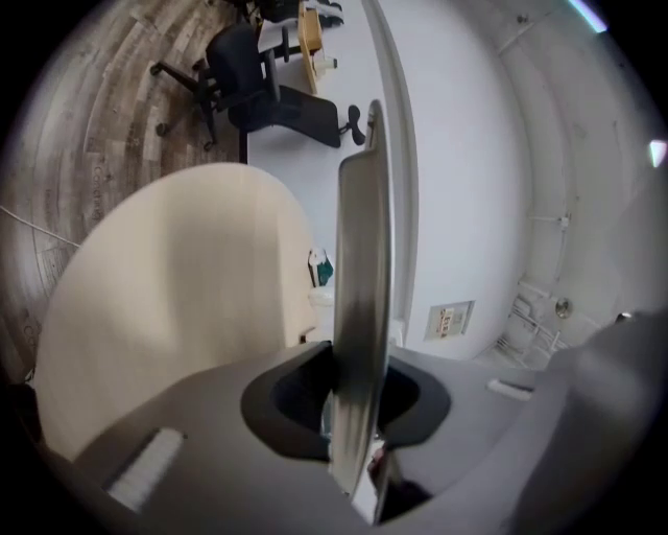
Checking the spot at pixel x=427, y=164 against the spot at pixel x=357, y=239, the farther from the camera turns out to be the spot at pixel x=427, y=164.
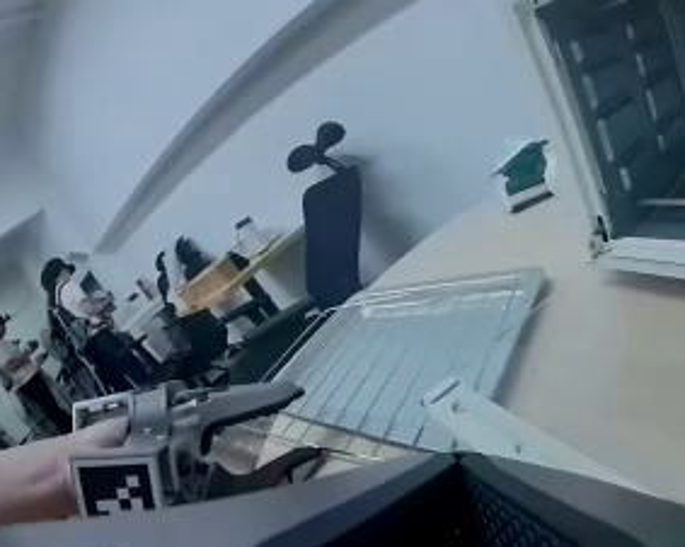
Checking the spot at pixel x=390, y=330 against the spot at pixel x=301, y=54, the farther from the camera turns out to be the spot at pixel x=301, y=54.
